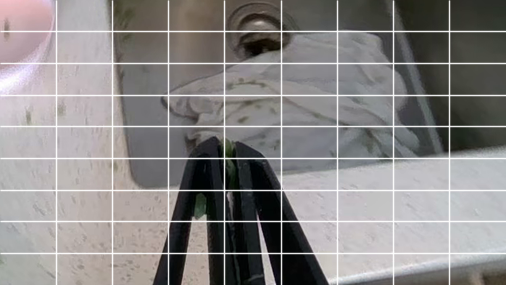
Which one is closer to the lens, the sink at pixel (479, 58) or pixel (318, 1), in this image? The nearer one is the sink at pixel (479, 58).
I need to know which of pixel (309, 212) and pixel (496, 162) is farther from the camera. My answer is pixel (496, 162).
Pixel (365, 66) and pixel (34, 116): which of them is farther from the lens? Farther: pixel (365, 66)
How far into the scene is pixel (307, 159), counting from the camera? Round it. Roughly 70 cm from the viewpoint.
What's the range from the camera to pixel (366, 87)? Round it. Approximately 77 cm.
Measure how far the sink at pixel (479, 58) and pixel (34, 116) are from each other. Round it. My estimate is 63 cm.
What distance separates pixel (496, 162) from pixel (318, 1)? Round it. Estimated: 47 cm.
